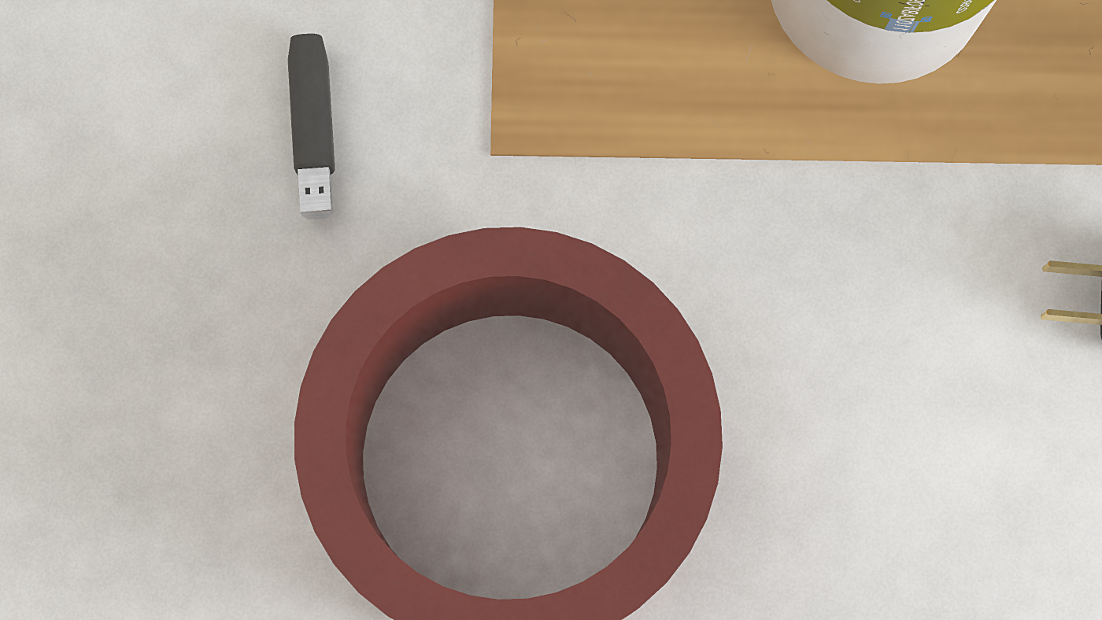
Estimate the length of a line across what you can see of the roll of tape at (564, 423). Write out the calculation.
Physical size ≈ 10.0 cm
Edges: (294, 423), (721, 423)
Size in the image = 721 − 294 = 427 px
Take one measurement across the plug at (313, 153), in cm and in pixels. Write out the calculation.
Physical size ≈ 5.0 cm
Edges: (306, 34), (317, 218)
Size in the image = √((317 − 306)² + (218 − 34)²) = 184 px
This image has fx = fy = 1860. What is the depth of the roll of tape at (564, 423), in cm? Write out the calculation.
Distance = focal length × physical size ÷ size in the image = 1860 × 10.0 ÷ 427 = 43.6 cm
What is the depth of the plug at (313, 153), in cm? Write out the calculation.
Distance = focal length × physical size ÷ size in the image = 1860 × 5.0 ÷ 184 = 50.5 cm
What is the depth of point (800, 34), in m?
0.49
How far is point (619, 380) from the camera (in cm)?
48.6
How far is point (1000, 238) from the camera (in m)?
0.49
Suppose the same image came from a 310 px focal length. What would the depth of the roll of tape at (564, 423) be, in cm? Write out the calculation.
Distance = focal length × physical size ÷ size in the image = 310 × 10.0 ÷ 427 = 7.3 cm
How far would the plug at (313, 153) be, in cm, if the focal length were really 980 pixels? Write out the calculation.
Distance = focal length × physical size ÷ size in the image = 980 × 5.0 ÷ 184 = 26.6 cm
